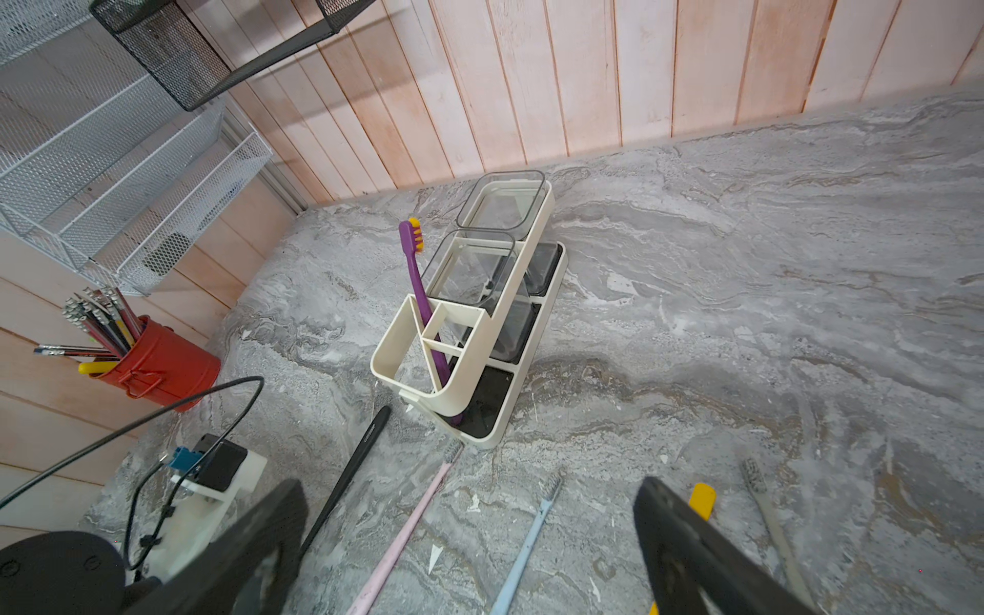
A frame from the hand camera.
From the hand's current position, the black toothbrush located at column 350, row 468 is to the left.
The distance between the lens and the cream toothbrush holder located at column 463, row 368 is ten inches.
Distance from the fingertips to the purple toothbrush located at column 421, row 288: eight inches.
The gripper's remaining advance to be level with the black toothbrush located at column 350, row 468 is eight inches.
